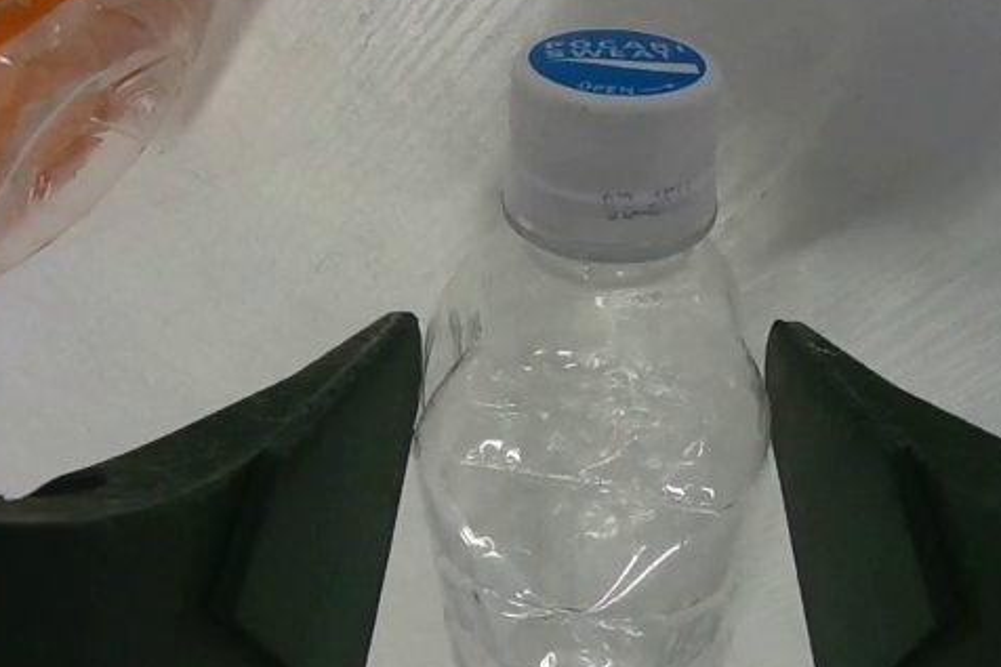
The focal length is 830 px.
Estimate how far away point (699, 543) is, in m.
0.153
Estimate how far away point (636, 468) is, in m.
0.142
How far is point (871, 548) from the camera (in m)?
0.091
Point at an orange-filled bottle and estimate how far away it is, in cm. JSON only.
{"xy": [62, 26], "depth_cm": 11.6}
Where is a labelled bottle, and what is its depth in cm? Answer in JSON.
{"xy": [596, 436], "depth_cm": 14.0}
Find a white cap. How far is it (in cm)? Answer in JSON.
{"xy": [615, 110], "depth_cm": 10.7}
